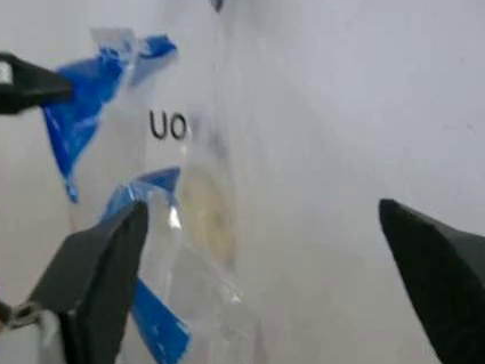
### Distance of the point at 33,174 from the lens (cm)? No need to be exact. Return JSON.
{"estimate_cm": 74}

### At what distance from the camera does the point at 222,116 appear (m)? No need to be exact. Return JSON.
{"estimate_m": 0.50}

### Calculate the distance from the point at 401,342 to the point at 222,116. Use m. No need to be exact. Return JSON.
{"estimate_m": 0.32}

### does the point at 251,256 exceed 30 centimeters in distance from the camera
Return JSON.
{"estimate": true}

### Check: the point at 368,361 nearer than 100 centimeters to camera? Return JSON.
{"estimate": true}

